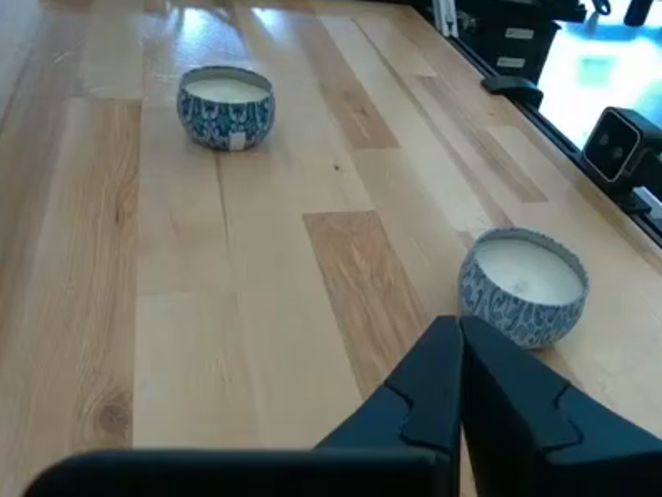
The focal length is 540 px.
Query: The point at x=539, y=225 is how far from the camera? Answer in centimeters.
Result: 35.5 cm.
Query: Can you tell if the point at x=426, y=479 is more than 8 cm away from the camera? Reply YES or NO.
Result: NO.
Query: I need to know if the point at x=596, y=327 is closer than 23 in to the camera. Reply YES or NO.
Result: YES.
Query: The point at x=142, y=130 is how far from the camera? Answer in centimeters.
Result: 38.9 cm.
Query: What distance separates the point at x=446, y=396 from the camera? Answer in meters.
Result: 0.069 m.
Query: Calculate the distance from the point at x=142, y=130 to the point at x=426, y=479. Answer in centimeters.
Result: 39.1 cm.
